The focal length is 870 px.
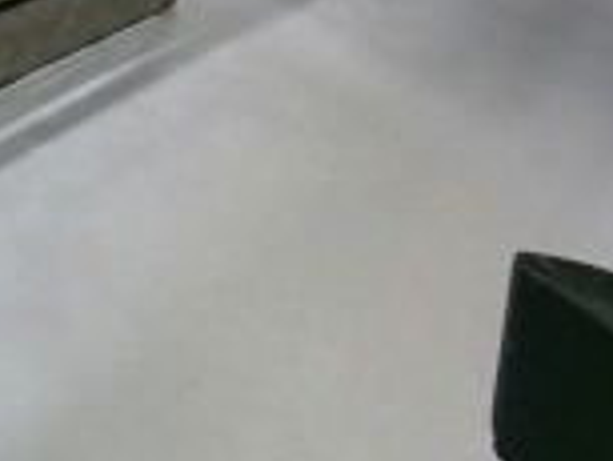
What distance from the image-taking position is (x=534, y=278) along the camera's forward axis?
0.096 m

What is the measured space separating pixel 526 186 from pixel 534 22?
0.386 ft

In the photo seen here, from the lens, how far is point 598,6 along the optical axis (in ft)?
1.415

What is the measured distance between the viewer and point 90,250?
0.215 m

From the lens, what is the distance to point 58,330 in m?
0.195

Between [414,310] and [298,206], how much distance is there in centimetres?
4.4

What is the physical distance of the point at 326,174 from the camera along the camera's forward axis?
27.2 cm

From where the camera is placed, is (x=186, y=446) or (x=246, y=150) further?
(x=246, y=150)

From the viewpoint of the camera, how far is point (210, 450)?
0.189 meters

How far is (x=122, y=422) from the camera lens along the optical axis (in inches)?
7.30

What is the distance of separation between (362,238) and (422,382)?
1.90 inches

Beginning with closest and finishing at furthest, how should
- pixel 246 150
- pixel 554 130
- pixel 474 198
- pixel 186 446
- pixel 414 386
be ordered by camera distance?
pixel 186 446
pixel 414 386
pixel 246 150
pixel 474 198
pixel 554 130

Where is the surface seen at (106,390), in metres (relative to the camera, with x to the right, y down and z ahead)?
(-0.045, 0.036, 0.189)

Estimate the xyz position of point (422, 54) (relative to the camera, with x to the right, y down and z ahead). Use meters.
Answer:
(0.041, -0.066, 0.345)

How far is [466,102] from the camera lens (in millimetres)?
331

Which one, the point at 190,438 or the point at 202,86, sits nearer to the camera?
the point at 190,438

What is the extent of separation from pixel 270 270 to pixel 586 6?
0.259 meters

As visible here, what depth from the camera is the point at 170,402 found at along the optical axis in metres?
0.194

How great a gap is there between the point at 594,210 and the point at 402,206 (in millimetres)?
74

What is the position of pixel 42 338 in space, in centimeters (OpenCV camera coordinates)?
(-6.0, 2.5, 19.2)

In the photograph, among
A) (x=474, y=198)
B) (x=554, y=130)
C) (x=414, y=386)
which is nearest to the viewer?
(x=414, y=386)

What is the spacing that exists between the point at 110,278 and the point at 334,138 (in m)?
0.103
